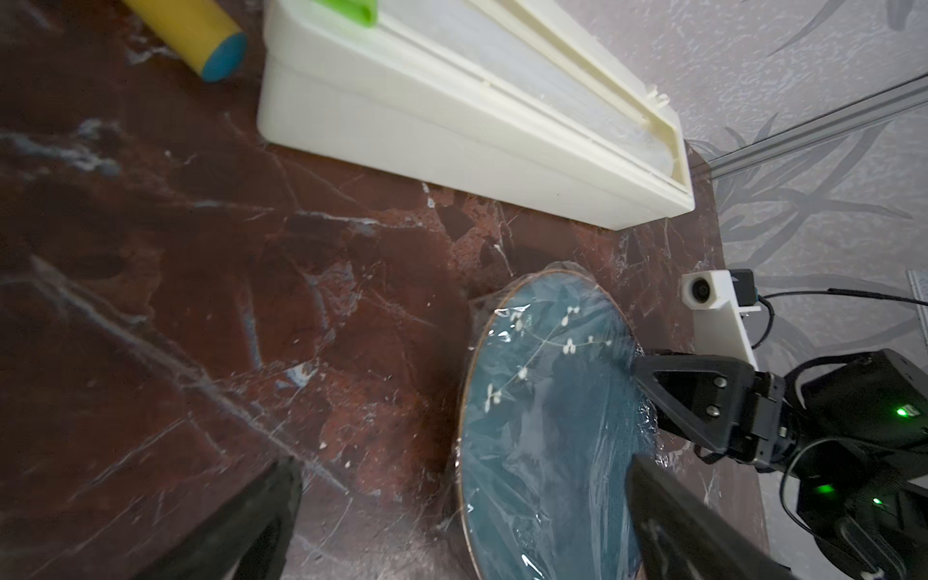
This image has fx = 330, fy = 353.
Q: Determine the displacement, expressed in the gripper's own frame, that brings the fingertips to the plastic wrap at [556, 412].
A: 2.6 in right, 3.3 in down, 4.0 in forward
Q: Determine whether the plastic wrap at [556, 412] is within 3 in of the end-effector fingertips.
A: no
